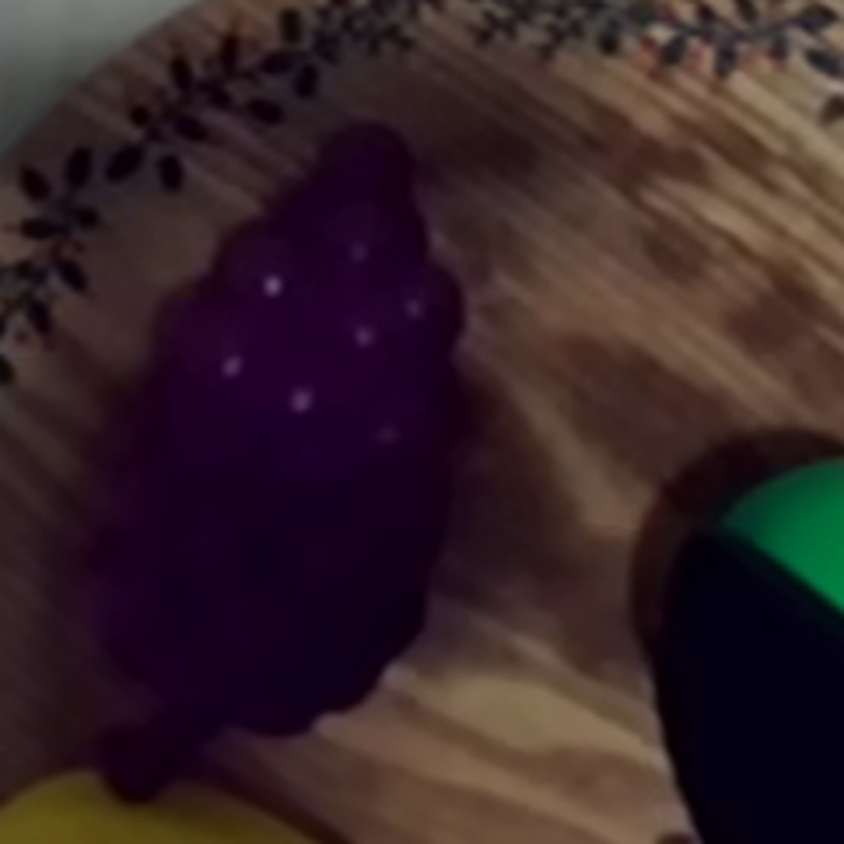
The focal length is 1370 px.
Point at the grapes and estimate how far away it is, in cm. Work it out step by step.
Location: (281, 450)
Edge pixels: (257, 733), (302, 178)
Apparent span = sqrt((302 - 257)**2 + (733 - 178)**2) = 557 px
True span ~ 10.4 cm
Depth = focal length * true span / apparent span = 1370 * 10.4 / 557 = 25.6 cm
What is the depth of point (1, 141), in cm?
29.0
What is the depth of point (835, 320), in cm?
26.7
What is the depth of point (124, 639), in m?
0.243
